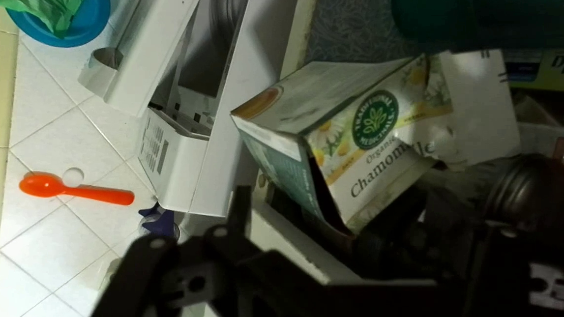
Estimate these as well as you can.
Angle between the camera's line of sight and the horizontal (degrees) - 57 deg
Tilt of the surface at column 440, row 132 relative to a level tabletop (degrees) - 64 deg
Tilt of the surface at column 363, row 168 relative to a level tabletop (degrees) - 3 deg
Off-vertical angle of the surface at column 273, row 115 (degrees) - 2 deg
